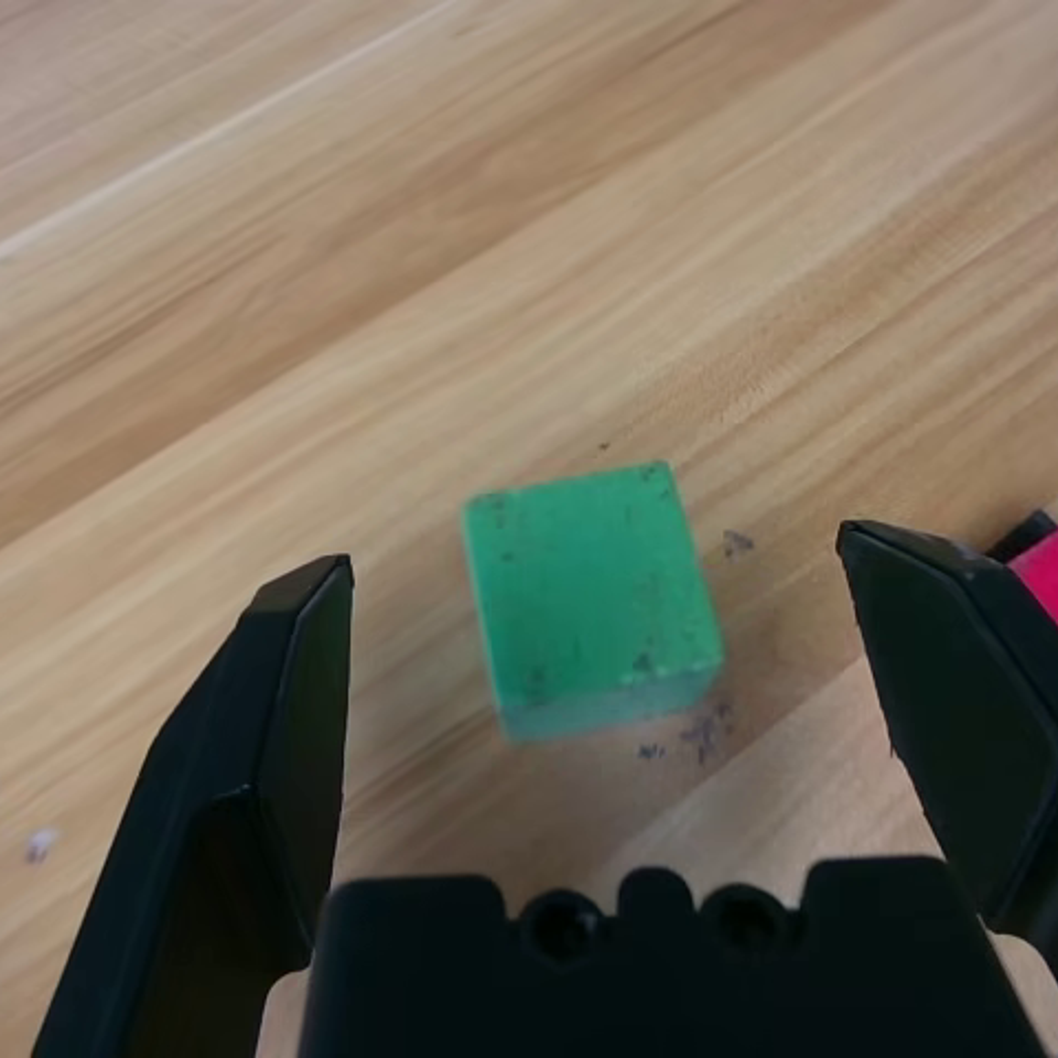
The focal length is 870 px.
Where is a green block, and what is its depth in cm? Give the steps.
Location: (589, 591)
Edge pixels: (480, 624), (703, 579)
Size in the image = √((703 - 480)² + (624 - 579)²) = 227 px
Physical size ≈ 3.9 cm
Depth = focal length · physical size / size in the image = 870 · 3.9 / 227 = 14.9 cm
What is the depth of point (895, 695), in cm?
10.8
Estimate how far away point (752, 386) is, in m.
0.210
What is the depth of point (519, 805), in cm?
17.5
